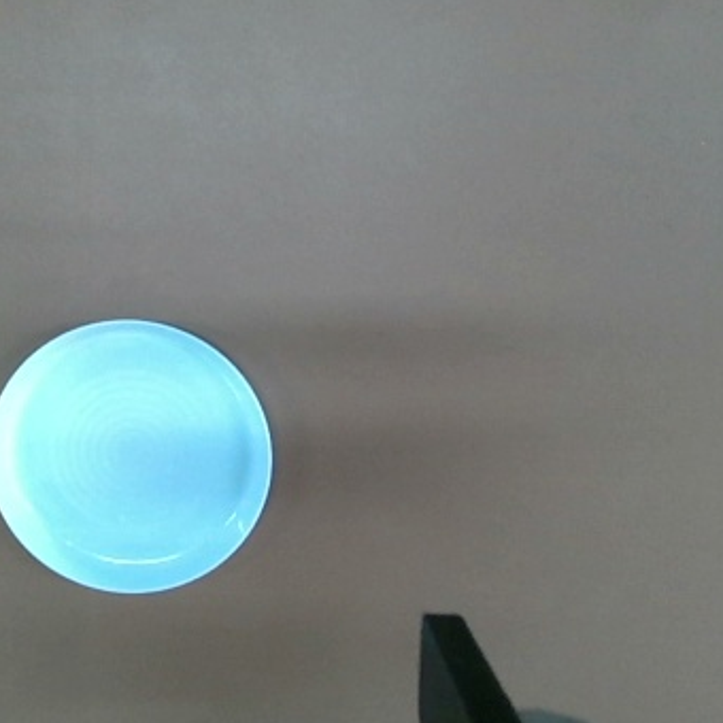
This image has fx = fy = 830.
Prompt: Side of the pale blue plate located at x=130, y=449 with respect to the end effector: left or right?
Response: left

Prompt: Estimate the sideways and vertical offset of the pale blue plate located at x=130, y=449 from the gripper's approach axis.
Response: 2.3 in to the left; 2.4 in down

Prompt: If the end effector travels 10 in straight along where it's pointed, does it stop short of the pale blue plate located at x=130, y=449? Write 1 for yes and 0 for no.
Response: 1

